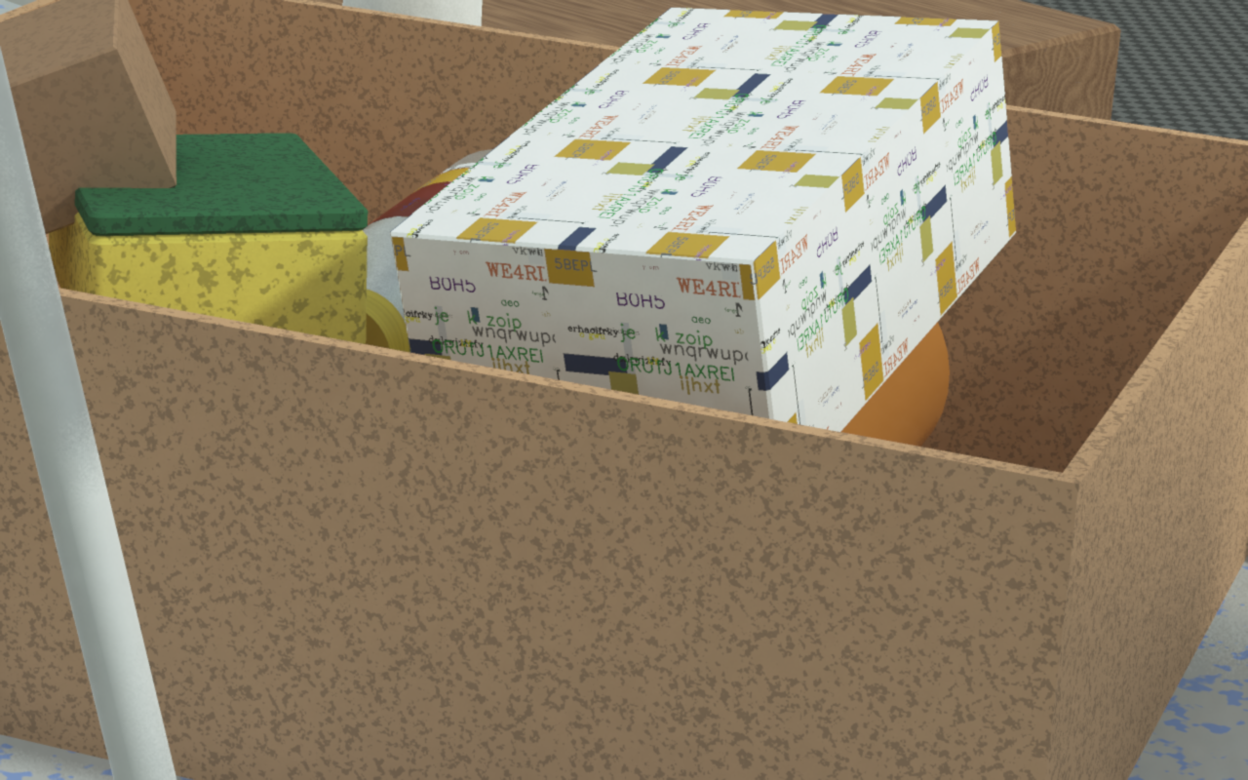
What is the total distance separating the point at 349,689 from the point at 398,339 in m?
0.164

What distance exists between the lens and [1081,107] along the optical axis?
250.0cm

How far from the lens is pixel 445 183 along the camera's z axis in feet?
3.288

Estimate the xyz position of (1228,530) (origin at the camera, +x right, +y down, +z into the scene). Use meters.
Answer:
(0.172, 0.040, 0.951)

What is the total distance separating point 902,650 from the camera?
744 millimetres

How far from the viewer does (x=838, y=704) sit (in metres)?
0.753

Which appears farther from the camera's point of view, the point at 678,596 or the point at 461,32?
the point at 461,32

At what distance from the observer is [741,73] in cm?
88.0

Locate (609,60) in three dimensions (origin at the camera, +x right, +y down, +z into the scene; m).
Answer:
(-0.004, -0.089, 0.902)

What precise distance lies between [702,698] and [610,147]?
0.155 m

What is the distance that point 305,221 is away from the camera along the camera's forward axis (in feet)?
2.858

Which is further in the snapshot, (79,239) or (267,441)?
(79,239)

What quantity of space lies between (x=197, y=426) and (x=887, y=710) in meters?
0.178

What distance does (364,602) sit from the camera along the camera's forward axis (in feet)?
2.592

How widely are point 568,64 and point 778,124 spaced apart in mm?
220

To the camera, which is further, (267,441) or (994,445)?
(994,445)

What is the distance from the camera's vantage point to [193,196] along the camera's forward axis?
0.883 meters
